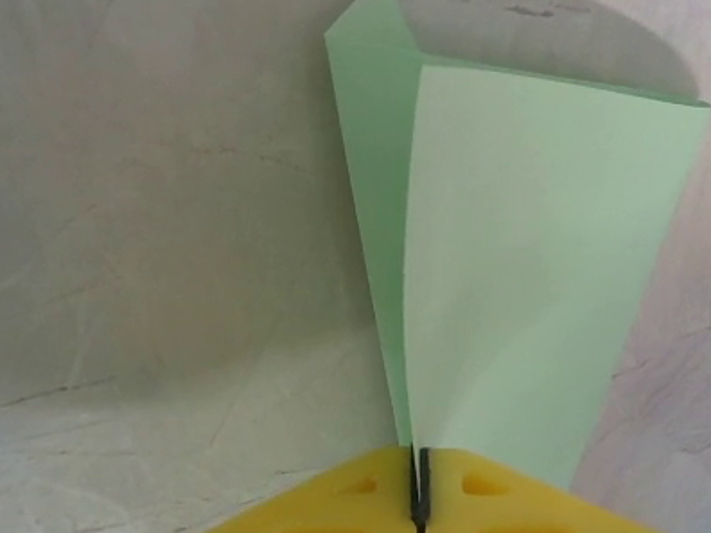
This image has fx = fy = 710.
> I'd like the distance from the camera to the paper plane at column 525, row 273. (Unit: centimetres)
~12.5 centimetres
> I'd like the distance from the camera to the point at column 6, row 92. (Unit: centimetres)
~7.4 centimetres
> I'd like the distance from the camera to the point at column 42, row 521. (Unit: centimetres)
~10.2 centimetres
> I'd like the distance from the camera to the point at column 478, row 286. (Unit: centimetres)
~12.0 centimetres
